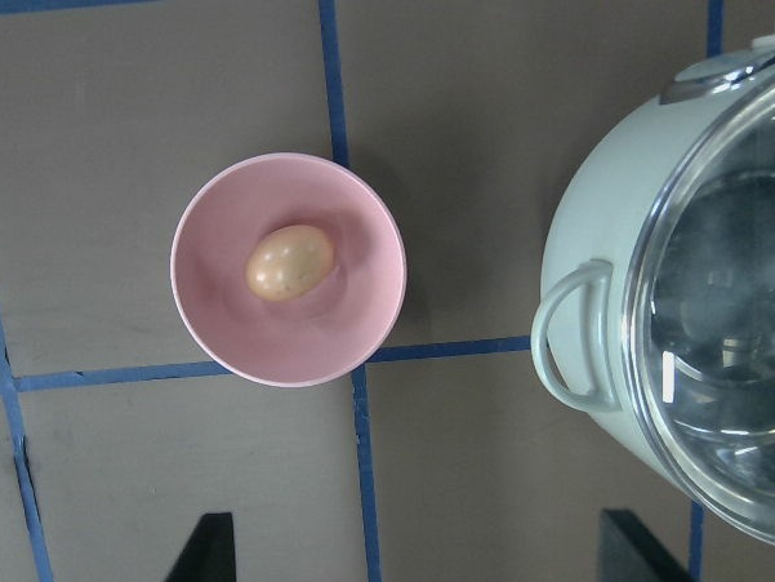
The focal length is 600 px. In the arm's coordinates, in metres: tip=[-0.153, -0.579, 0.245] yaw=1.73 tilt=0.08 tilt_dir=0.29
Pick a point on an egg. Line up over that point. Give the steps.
Egg: pixel (292, 258)
Spot straight below the gripper: (383, 347)
Offset right in the picture ~ -0.055 m
Offset up in the picture ~ 0.051 m
Picture right, in the arm's axes = (cos(yaw), sin(yaw)) = (cos(1.73), sin(1.73)) = (-0.159, 0.987)
Picture up, in the arm's axes = (-sin(yaw), cos(yaw)) = (-0.987, -0.159)
Move = offset right * picture right + offset up * picture up = -0.055 * (-0.159, 0.987) + 0.051 * (-0.987, -0.159) = (-0.042, -0.062) m
New position = tip + move = (-0.153, -0.579) + (-0.042, -0.062) = (-0.195, -0.641) m
Distance to move = sqrt((-0.042)**2 + (-0.062)**2) = 0.075 m
Lined up before the move (within 0.02 m)? 0.075 >= 0.02, so no
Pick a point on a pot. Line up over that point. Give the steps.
Pot: pixel (702, 164)
Spot straight below the gripper: (383, 347)
Offset right in the picture ~ 0.139 m
Offset up in the picture ~ 0.100 m
Picture right, in the arm's axes = (cos(yaw), sin(yaw)) = (cos(1.73), sin(1.73)) = (-0.159, 0.987)
Picture up, in the arm's axes = (-sin(yaw), cos(yaw)) = (-0.987, -0.159)
Move = offset right * picture right + offset up * picture up = 0.139 * (-0.159, 0.987) + 0.100 * (-0.987, -0.159) = (-0.121, 0.121) m
New position = tip + move = (-0.153, -0.579) + (-0.121, 0.121) = (-0.274, -0.458) m
Distance to move = sqrt((-0.121)**2 + 0.121**2) = 0.171 m
Lined up before the move (within 0.02 m)? 0.171 >= 0.02, so no
